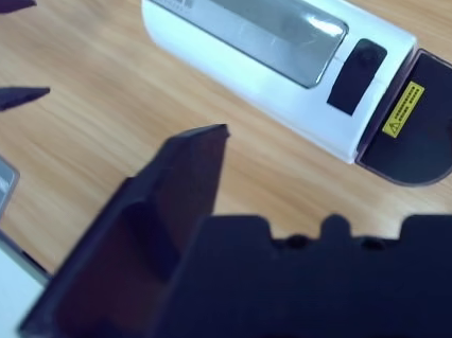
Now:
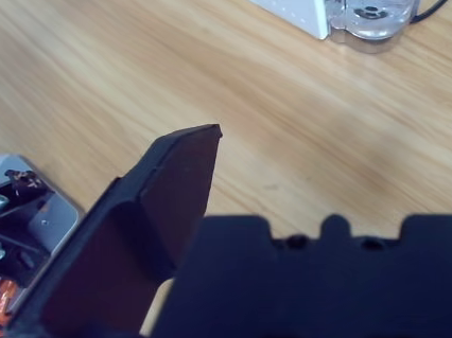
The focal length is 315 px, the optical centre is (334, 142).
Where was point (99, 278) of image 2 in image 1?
on the gripper
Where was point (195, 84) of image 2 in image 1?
[266, 202]
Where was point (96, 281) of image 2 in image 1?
on the gripper
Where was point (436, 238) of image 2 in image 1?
on the gripper
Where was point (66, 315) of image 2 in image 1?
on the gripper
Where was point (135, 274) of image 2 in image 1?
on the gripper
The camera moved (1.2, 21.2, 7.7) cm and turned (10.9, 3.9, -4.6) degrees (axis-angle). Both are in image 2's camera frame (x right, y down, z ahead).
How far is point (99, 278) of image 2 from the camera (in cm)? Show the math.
In image 1: it moves with the camera, so can't triangulate
Depth ~ 6.3 cm
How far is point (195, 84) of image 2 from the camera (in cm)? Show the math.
In image 1: (266, 202)
Lens distortion: small
With the camera's turn undone = (266, 202) rotated by (-10.9, -3.9, 4.6) degrees = (231, 262)
Parallax in y = 262 - 84 = 178 px
Pixels from centre = 262 - 142 = 120 px
Depth = (focal length * move down - pixels from centre * move ahead) / parallax = (315 * 21.2 - 120 * 7.7) / 178 = (6678 - 924) / 178 = 5754 / 178 = 32.3 cm
